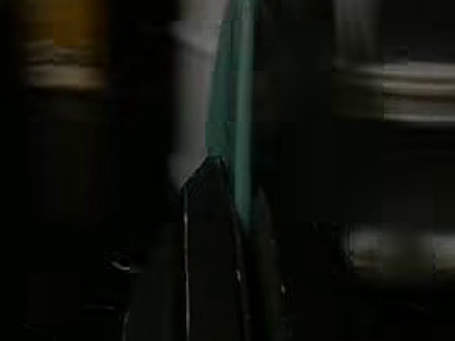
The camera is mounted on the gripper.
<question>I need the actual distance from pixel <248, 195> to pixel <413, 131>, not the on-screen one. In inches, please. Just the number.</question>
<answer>9.5</answer>
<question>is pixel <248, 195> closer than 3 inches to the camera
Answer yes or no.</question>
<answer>No.</answer>
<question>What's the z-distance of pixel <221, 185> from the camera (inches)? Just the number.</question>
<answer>3.8</answer>
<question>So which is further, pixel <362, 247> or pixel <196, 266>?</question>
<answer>pixel <362, 247></answer>
